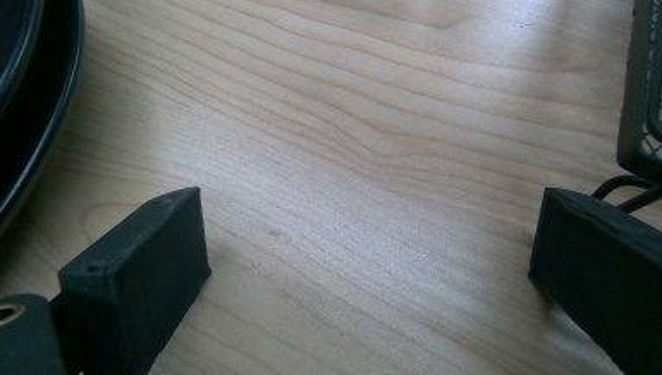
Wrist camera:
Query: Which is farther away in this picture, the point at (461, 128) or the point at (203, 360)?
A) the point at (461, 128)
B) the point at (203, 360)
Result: A
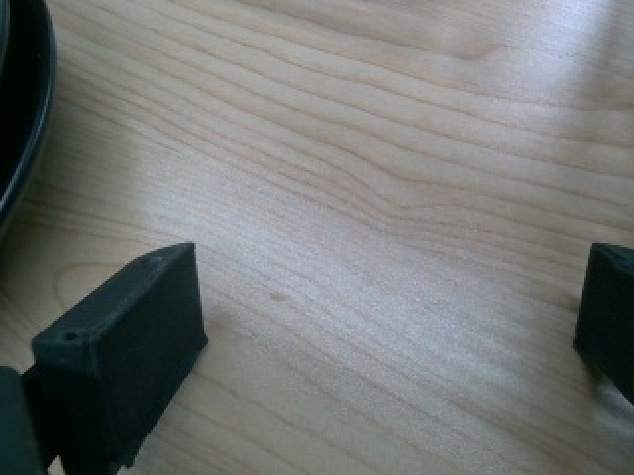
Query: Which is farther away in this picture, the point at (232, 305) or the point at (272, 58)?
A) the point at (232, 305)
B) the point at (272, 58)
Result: B
